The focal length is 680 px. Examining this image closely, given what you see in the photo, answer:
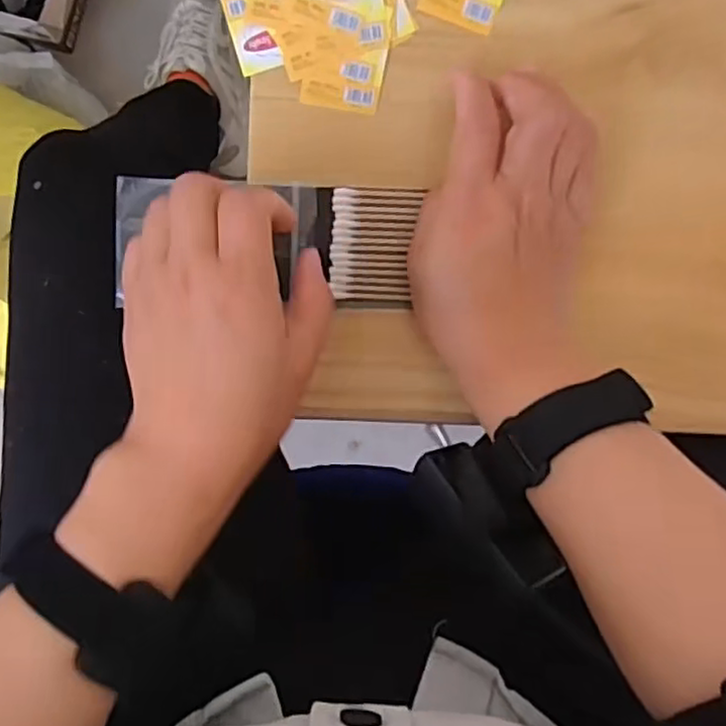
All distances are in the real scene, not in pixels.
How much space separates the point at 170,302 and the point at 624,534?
18.6 cm

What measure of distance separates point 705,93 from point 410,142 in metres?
0.150

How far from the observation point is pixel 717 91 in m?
0.364

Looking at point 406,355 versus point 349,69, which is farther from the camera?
point 406,355

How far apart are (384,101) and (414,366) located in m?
0.138

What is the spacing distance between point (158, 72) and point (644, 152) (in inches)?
22.61

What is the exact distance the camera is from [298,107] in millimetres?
338

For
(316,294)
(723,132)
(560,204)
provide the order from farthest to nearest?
(723,132), (560,204), (316,294)

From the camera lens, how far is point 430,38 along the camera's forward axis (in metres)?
0.341

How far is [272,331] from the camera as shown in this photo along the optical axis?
26.6 centimetres

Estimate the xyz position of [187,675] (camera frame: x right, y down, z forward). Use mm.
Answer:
(-74, 128, 283)

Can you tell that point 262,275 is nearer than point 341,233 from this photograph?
Yes

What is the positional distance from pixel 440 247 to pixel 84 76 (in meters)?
0.721

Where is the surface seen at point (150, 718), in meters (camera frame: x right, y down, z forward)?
(-0.085, 0.140, 0.271)

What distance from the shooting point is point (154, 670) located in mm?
274

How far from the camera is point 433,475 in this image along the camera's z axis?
0.324 m

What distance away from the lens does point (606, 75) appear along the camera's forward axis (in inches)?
13.85

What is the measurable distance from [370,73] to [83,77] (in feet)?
2.135

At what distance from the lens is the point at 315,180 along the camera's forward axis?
13.39 inches

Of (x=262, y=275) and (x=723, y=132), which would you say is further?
(x=723, y=132)

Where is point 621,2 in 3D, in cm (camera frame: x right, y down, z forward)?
(12.7, -18.1, 35.2)

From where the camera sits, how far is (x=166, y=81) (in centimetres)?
73.3

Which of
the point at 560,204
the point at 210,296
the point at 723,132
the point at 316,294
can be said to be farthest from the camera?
the point at 723,132
